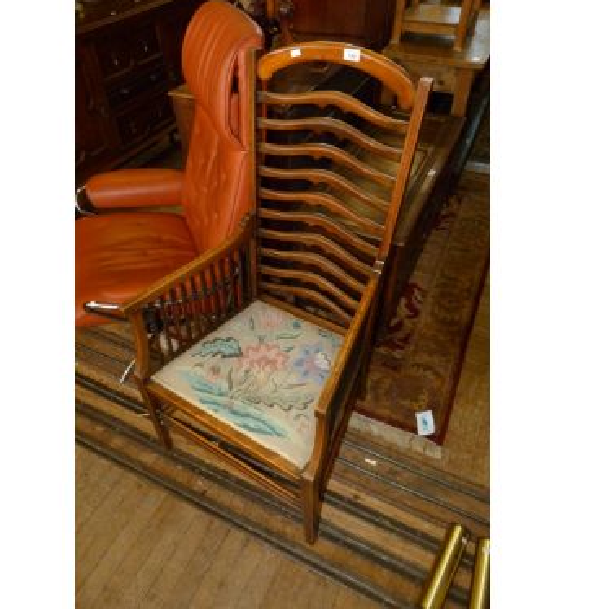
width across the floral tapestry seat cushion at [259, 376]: 40 centimetres.
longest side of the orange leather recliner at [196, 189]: 106 centimetres.
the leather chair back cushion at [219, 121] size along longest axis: 69 centimetres.
